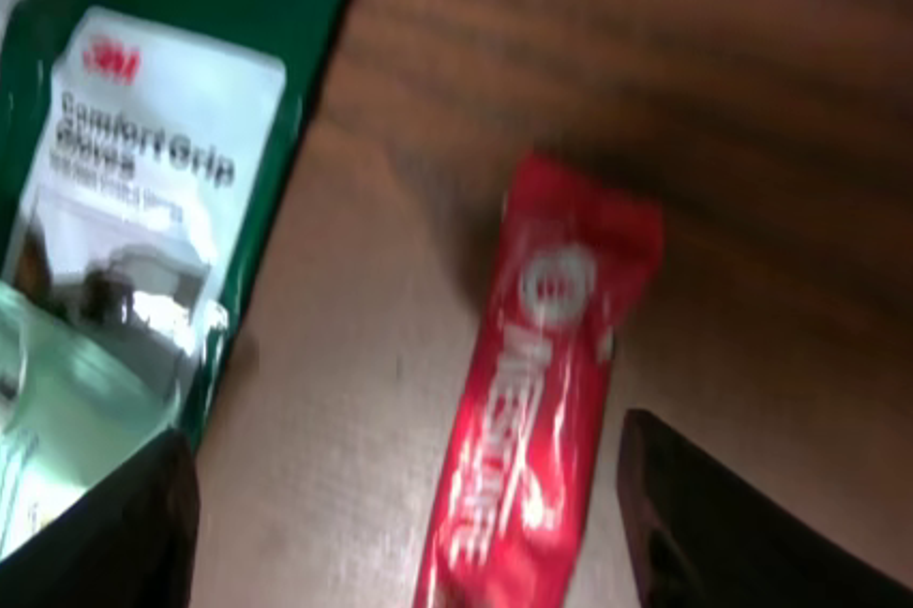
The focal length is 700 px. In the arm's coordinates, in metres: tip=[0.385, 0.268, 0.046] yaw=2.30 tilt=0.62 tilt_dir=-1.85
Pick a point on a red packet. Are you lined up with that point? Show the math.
Red packet: at (579, 251)
Where the gripper would land if lowered vertically: (465, 427)
Gap right in the image ≈ 0.021 m
Gap up in the image ≈ 0.034 m
Image right, in the arm's axes = (cos(yaw), sin(yaw)) = (cos(2.30), sin(2.30)) = (-0.666, 0.746)
Image up, in the arm's axes = (-sin(yaw), cos(yaw)) = (-0.746, -0.666)
Move = gap right · image right + gap up · image up = 0.021 · (-0.666, 0.746) + 0.034 · (-0.746, -0.666) = (-0.039, -0.007) m
New position = tip + move = (0.385, 0.268) + (-0.039, -0.007) = (0.346, 0.261) m
Length of the move = √((-0.039)² + (-0.007)²) = 0.040 m
Lined up (within 0.02 m)? 0.040 ≥ 0.02, so no
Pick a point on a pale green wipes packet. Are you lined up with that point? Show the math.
Pale green wipes packet: at (13, 412)
Where the gripper would land if lowered vertically: (465, 427)
Gap right in the image ≈ -0.091 m
Gap up in the image ≈ 0.000 m
Image right, in the arm's axes = (cos(yaw), sin(yaw)) = (cos(2.30), sin(2.30)) = (-0.666, 0.746)
Image up, in the arm's axes = (-sin(yaw), cos(yaw)) = (-0.746, -0.666)
Move = gap right · image right + gap up · image up = -0.091 · (-0.666, 0.746) + 0.000 · (-0.746, -0.666) = (0.061, -0.068) m
New position = tip + move = (0.385, 0.268) + (0.061, -0.068) = (0.446, 0.200) m
Length of the move = √(0.061² + (-0.068)²) = 0.091 m
Lined up (within 0.02 m)? 0.091 ≥ 0.02, so no
